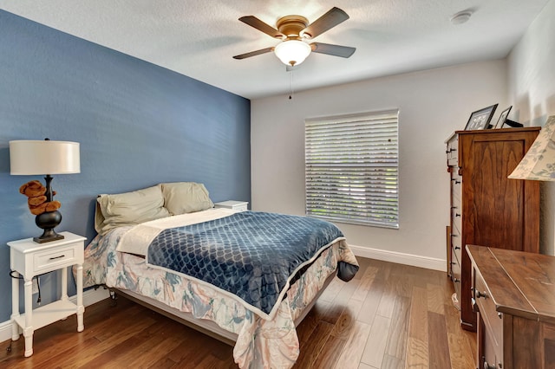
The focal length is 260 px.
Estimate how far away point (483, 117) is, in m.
2.31
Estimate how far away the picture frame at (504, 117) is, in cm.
236.7
